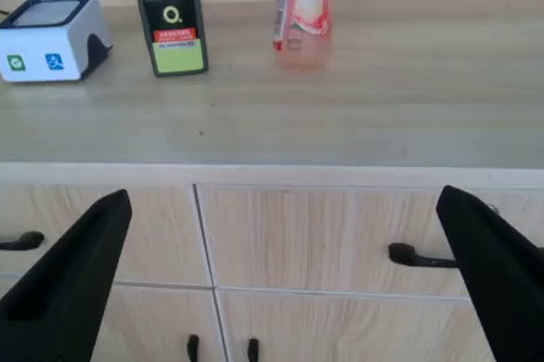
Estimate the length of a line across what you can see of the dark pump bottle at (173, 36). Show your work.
Real size ≈ 6.2 cm
Edge pixels: (146, 40), (203, 32)
Size in pixels = √((203 - 146)² + (40 - 32)²) = 58 px
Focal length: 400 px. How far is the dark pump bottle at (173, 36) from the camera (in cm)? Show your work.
Depth = focal length × real size / size in pixels = 400 × 6.2 / 58 = 42.8 cm
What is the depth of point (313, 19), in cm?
40.6
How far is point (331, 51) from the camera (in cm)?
47.3
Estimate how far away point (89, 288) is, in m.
0.090
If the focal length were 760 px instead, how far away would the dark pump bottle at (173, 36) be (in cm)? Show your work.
Depth = focal length × real size / size in pixels = 760 × 6.2 / 58 = 81.2 cm
